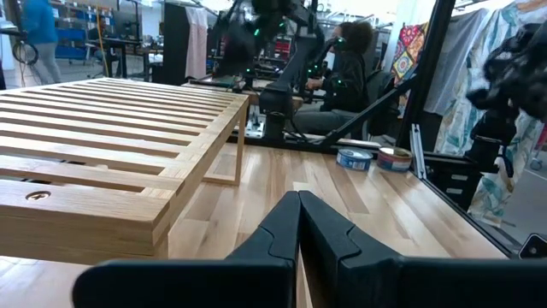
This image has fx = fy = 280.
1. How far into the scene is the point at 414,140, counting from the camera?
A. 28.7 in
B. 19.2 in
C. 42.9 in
A.
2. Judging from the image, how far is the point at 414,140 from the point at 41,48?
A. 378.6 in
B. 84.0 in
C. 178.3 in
C.
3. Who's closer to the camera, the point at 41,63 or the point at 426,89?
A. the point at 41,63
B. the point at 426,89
B.
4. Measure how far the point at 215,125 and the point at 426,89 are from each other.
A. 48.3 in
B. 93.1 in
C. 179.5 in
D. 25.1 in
D.
